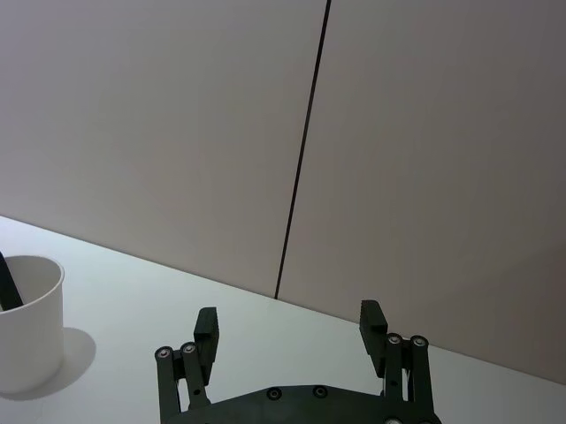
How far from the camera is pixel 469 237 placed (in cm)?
46.6

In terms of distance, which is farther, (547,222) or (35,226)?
(35,226)

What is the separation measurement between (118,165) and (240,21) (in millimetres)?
296

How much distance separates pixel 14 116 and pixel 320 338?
1.983 feet

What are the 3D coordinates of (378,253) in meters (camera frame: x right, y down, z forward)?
(0.136, 0.060, 0.505)

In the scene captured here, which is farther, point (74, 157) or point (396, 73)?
point (74, 157)

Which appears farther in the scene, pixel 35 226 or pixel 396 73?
pixel 35 226

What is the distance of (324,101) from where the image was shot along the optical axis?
0.446 meters

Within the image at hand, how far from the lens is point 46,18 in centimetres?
49.1

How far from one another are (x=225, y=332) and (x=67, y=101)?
42.8 cm

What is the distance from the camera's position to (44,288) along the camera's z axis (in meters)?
0.383

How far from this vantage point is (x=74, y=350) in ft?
1.342

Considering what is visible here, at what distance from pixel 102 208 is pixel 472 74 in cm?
58.2

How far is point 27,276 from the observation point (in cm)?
37.8

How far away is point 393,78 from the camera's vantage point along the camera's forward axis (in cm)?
41.7

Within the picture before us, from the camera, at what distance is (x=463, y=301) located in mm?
501

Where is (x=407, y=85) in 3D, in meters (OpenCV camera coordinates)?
(0.147, -0.153, 0.416)

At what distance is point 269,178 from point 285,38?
0.607ft

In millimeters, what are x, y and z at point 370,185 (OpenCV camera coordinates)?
(116, -37, 472)

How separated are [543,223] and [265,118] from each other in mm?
383

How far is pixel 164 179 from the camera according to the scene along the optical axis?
545 mm
